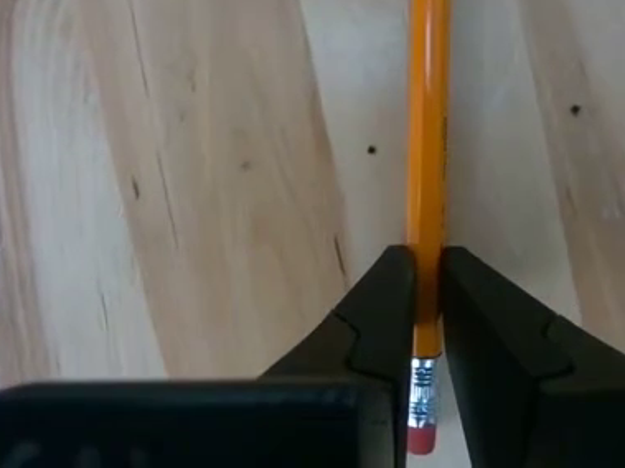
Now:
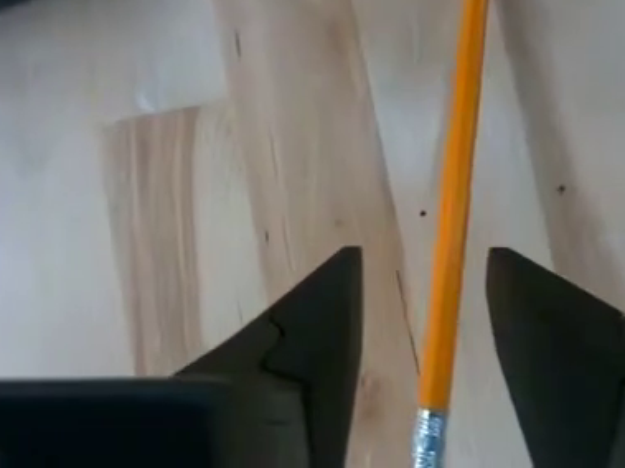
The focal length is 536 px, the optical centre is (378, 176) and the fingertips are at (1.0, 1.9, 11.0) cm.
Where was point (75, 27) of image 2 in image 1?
out of view
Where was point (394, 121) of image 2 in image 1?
[329, 10]
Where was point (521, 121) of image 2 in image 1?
[516, 1]
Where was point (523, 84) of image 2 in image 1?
out of view
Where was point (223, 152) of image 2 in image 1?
[60, 62]
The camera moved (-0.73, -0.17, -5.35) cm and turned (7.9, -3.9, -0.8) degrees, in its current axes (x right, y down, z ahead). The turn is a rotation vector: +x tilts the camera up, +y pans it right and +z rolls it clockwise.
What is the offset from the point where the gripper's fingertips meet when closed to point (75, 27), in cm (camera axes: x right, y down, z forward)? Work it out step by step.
In image 1: out of view, so can't triangulate
Estimated depth: about 17.0 cm
Right of the camera: about -9.8 cm
Down from the camera: about -4.8 cm
Offset = (right, down, depth) - fingertips = (-9.8, -4.8, 17.0) - (1.0, 1.9, 11.0) = (-10.8, -6.7, 6.0) cm
Between the fingers? no
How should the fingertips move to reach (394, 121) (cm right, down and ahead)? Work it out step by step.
In image 1: (329, 10)
Lens distortion: small
Without the rotation = (329, 10) rotated by (-7.9, 3.9, 0.8) degrees = (368, 88)
Parallax in y = 88 - 121 = -33 px
Pixels from centre = 88 - 176 = -88 px
Depth = (focal length * move down - pixels from centre * move ahead) / parallax = (536 * (-0.17) - (-88) * (-5.35)) / (-33) = (-91.12 - 470.8) / (-33) = -561.92 / (-33) = 17.0 cm
Right of the camera = (x - centre x) * depth / focal length = (394 - 378) * 17.0 / 536 = 0.5 cm
Down from the camera = (y - centre y) * depth / focal length = (121 - 176) * 17.0 / 536 = -1.7 cm
Offset = (right, down, depth) - fingertips = (0.5, -1.7, 17.0) - (1.0, 1.9, 11.0) = (-0.5, -3.6, 6.0) cm
Between the fingers? no
